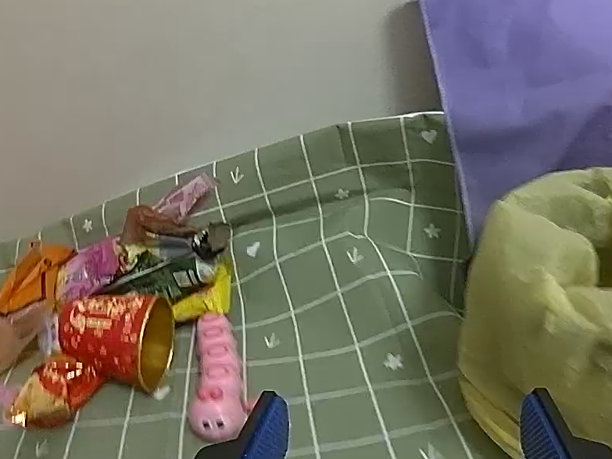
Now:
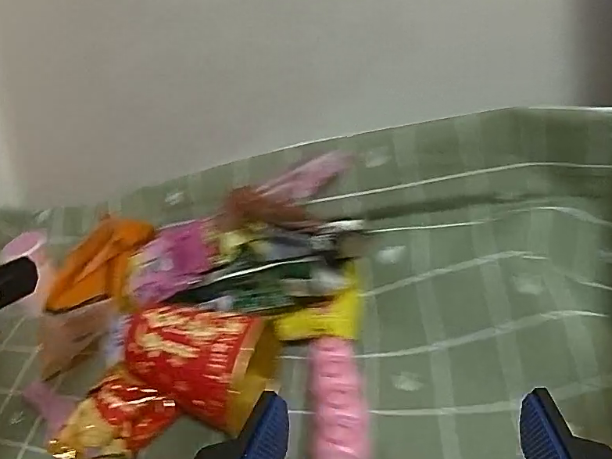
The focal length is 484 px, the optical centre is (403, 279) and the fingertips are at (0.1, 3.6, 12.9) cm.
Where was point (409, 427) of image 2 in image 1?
[274, 372]
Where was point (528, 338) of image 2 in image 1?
[354, 296]
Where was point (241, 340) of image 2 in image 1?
[145, 309]
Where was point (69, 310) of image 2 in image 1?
[14, 312]
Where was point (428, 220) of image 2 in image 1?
[282, 220]
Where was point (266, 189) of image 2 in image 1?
[156, 208]
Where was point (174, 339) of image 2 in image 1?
[95, 316]
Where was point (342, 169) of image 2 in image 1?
[212, 187]
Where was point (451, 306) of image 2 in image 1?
[298, 281]
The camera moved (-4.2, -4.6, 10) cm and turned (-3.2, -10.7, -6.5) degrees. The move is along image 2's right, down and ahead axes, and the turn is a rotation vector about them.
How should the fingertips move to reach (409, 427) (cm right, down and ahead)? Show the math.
Match in image 1: (274, 372)
Lens distortion: small
Corrected for the turn = (274, 372) rotated by (3.2, 10.7, 6.5) degrees = (360, 332)
Disparity in y = 332 - 427 = -95 px
Pixels from centre = 332 - 279 = 53 px
Depth = (focal length × move down - pixels from centre × move ahead) / disparity = (484 × (-4.6) - 53 × 10) / (-95) = (-2226.4 - 530) / (-95) = -2756.4 / (-95) = 29.0 cm
Right of the camera ≈ 0.4 cm
Down from the camera ≈ 9.2 cm
From the fingertips = (right, down, depth) - fingertips = (0.4, 9.2, 29.0) - (0.1, 3.6, 12.9) = (0.3, 5.6, 16.1) cm
Is that point where the fingertips would close? no
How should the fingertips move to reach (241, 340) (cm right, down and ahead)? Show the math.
Match in image 1: (145, 309)
Lens distortion: large, but it mostly cancels out here
Corrected for the turn = (145, 309) rotated by (3.2, 10.7, 6.5) degrees = (252, 258)
Disparity in y = 258 - 340 = -82 px
Pixels from centre = 258 - 279 = -21 px
Depth = (focal length × move down - pixels from centre × move ahead) / disparity = (484 × (-4.6) - (-21) × 10) / (-82) = (-2226.4 - (-210)) / (-82) = -2016.4 / (-82) = 24.6 cm
Right of the camera ≈ -8.6 cm
Down from the camera ≈ 3.2 cm
From the fingertips = (right, down, depth) - fingertips = (-8.6, 3.2, 24.6) - (0.1, 3.6, 12.9) = (-8.7, -0.4, 11.7) cm
Is that point where the fingertips would close? no
